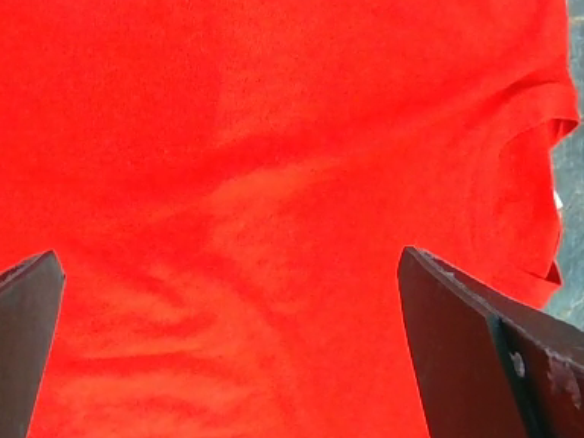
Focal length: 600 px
**Question:** What's the distance from my viewpoint to point (233, 276)? No need to be exact. Reply in plain English.
**Answer:** I'd estimate 30 cm.

**Question:** Identify whichever of point (15, 114) and point (146, 209) lies farther from the camera. Reply in plain English.
**Answer:** Point (146, 209) is the farther one.

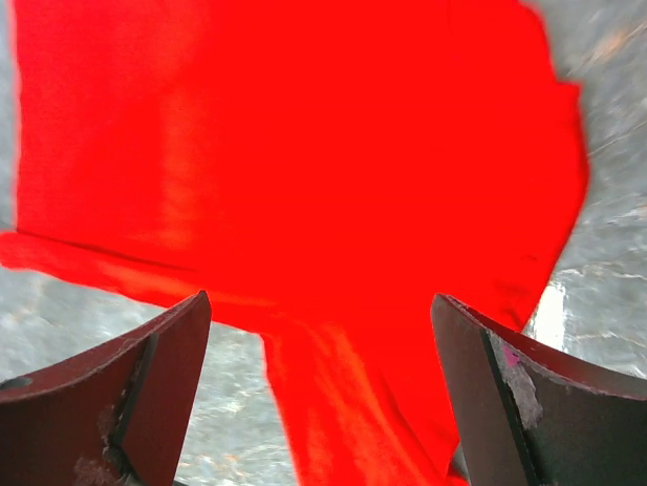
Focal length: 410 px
**Question:** What's the distance from my viewpoint to point (280, 57)? No need to be exact. Reply in plain English.
**Answer:** I'd estimate 34 cm.

**Question:** Identify whichever of point (438, 373) and point (50, 87) lies farther from the camera. Reply in plain English.
**Answer:** Point (50, 87) is the farther one.

